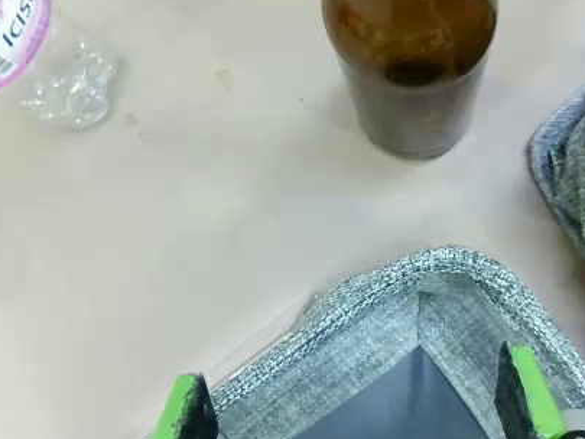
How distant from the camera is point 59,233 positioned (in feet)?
0.937

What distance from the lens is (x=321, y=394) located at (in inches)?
9.02

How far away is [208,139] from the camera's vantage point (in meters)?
0.271

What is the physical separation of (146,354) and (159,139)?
0.117 m

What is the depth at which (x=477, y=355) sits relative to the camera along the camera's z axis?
0.683 ft

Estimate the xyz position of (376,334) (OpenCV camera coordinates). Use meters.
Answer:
(0.037, 0.049, 0.220)

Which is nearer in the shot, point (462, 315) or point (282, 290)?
point (462, 315)

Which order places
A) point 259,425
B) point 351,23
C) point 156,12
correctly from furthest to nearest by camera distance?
1. point 156,12
2. point 259,425
3. point 351,23

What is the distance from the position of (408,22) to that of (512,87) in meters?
0.136

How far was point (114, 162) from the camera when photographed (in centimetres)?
28.2

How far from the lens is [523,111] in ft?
0.776

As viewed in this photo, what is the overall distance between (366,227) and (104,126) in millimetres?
160

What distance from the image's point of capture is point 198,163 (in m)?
0.270

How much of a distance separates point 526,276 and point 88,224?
0.763ft

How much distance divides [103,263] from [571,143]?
242 millimetres

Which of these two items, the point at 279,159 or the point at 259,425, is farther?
the point at 279,159

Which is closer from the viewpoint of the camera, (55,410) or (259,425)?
(259,425)

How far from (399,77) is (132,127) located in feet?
0.598

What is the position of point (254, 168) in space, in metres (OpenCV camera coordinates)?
(-0.019, -0.026, 0.263)

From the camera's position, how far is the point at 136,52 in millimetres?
288

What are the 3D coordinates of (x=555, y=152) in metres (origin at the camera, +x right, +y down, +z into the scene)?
(0.122, -0.031, 0.220)

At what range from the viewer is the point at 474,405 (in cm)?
21.5

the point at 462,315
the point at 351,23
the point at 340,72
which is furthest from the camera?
the point at 340,72
